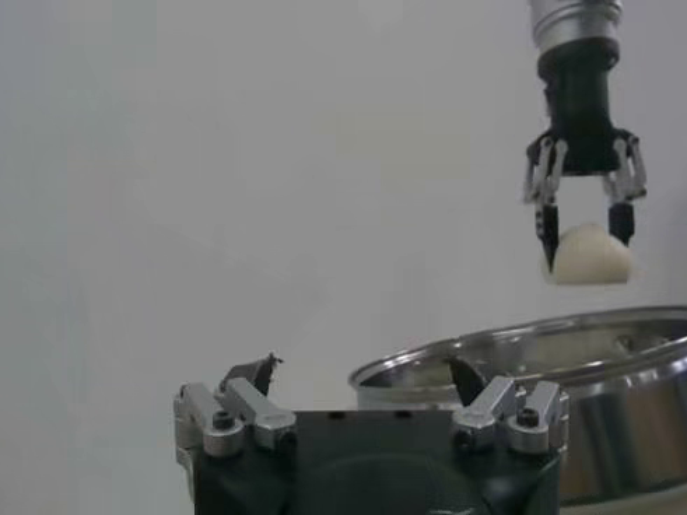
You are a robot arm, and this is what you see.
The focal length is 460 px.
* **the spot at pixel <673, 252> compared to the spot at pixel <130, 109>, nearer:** the spot at pixel <130, 109>
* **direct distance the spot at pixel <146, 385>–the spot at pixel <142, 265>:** 17 centimeters
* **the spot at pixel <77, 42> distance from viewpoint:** 68 centimeters
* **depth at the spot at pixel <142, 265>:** 67 centimeters
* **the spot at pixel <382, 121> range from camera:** 74 centimeters
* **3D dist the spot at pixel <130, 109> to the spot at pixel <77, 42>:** 13 centimeters
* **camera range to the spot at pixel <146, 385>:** 66 centimeters
